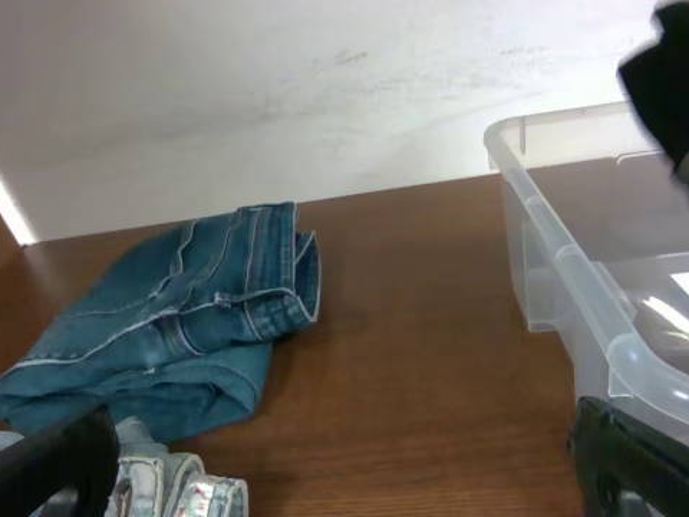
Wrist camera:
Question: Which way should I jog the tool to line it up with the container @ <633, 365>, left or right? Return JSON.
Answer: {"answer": "right"}

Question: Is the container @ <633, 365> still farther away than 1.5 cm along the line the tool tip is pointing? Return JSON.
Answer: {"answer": true}

